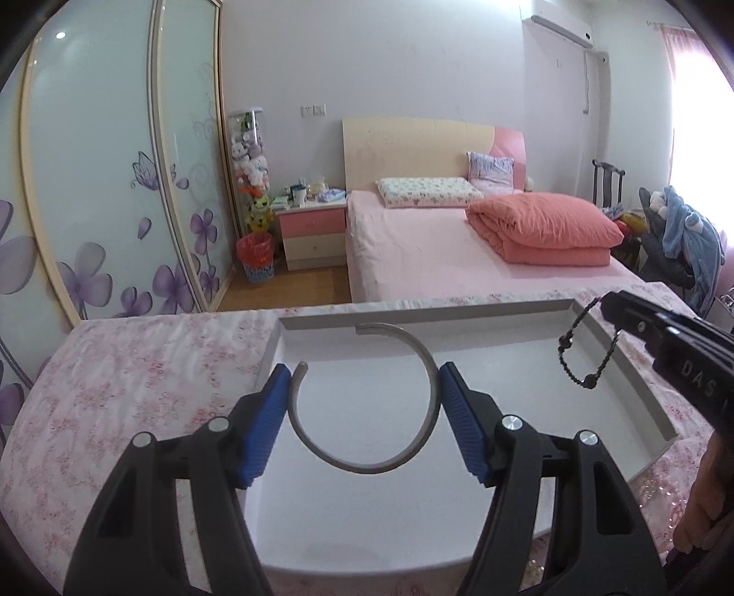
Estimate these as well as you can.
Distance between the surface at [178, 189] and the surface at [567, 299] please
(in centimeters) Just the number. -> 160.3
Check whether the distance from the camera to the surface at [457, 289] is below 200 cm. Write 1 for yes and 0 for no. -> 1
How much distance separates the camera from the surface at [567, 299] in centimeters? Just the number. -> 26.4
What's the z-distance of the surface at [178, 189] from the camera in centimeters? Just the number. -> 114.9
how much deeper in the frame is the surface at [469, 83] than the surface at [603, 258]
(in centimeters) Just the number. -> 61.5
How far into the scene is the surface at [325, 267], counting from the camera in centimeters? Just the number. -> 196.3
